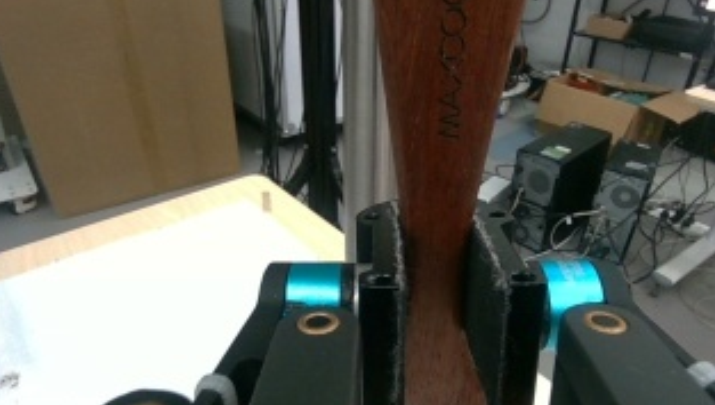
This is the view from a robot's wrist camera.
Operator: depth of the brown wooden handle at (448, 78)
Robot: Depth: 7.4 cm.
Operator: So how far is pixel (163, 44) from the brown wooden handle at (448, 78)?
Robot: About 202.0 cm, straight-line.
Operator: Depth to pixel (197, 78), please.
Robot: 199.3 cm or so.
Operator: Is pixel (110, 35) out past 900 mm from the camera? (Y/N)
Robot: Y
